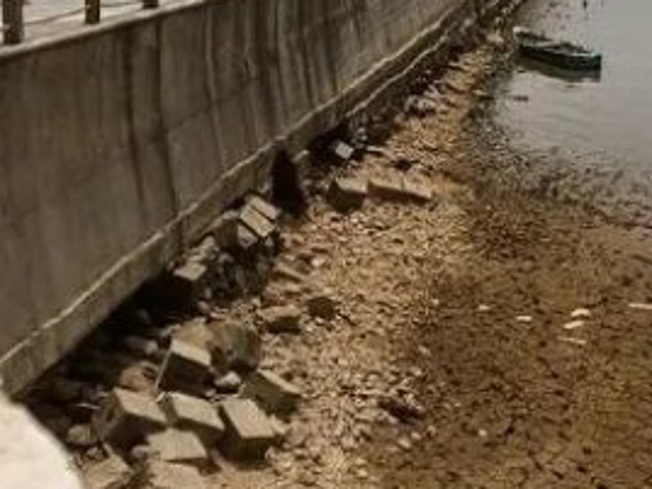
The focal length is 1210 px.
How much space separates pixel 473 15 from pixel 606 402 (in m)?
25.7

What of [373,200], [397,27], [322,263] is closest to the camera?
[322,263]

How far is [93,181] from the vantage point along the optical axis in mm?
11231

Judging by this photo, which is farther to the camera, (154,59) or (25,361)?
(154,59)

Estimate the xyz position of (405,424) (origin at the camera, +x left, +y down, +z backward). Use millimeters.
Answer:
(-737, 1697, -11645)

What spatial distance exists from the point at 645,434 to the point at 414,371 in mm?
2379

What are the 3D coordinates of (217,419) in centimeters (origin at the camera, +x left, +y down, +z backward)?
(94, 150, -1049)

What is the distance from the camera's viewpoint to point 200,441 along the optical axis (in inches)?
401

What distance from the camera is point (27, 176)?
9.99m

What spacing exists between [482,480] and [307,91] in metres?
9.10

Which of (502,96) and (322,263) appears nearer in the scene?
(322,263)

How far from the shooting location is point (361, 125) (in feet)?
70.5

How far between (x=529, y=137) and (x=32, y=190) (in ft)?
55.9

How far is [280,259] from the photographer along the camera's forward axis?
49.3 feet

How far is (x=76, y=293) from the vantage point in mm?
10663

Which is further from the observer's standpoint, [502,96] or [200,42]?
[502,96]

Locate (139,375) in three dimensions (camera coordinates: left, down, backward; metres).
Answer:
(1.71, 1.20, -11.11)

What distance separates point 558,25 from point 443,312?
31214mm

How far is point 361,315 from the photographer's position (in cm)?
1418

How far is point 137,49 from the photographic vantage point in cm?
1227

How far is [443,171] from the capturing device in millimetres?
21443

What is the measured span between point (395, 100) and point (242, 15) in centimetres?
941

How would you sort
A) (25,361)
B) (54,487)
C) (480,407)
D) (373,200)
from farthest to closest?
(373,200)
(480,407)
(25,361)
(54,487)
